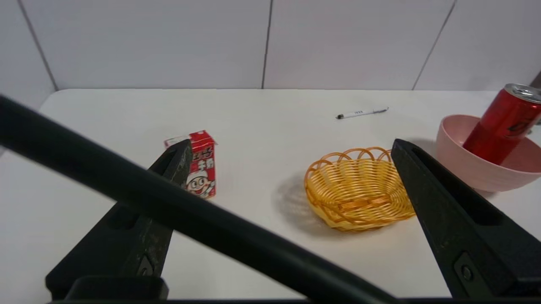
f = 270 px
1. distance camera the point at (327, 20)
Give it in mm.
Depth: 533 mm.
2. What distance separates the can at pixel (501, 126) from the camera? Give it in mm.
Close to 379 mm.
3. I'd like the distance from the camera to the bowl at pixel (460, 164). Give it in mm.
Roughly 383 mm.
